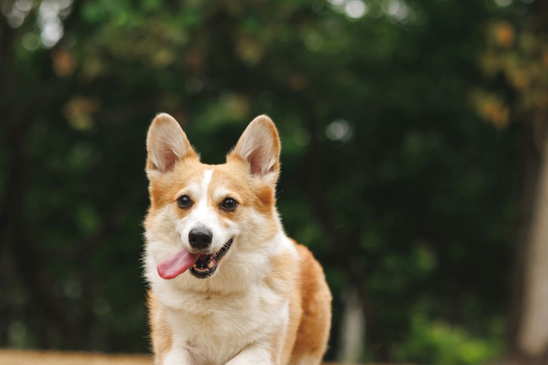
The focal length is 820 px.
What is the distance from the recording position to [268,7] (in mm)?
14788

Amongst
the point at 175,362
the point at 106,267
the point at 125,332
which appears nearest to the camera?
the point at 175,362

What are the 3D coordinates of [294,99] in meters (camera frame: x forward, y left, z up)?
(19.05, -0.48, 1.93)

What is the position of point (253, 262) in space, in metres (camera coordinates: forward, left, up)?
(4.73, 0.12, -0.47)

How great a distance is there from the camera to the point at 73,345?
19.7m

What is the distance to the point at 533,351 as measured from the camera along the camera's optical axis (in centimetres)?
1440

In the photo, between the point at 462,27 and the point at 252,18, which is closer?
the point at 252,18

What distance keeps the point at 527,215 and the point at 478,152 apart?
4.28 metres

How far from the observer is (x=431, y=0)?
18.2m

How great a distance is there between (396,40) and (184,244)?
15709 mm

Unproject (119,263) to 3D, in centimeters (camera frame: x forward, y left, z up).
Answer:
(2522, 481, -254)

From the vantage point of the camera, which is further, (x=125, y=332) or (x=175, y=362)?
(x=125, y=332)

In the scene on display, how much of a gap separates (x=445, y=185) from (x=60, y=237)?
39.1 feet

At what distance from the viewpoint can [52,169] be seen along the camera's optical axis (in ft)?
77.8

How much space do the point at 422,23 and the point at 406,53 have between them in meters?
0.77

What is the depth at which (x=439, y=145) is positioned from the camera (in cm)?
2060

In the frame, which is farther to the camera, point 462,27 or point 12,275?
point 12,275

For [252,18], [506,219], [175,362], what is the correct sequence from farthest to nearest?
[506,219] → [252,18] → [175,362]

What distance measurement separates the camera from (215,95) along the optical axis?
61.3ft

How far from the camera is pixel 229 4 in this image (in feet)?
47.4

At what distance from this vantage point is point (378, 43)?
19.8 m

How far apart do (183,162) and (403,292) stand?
20.7 m

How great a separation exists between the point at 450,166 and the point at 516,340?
687 centimetres
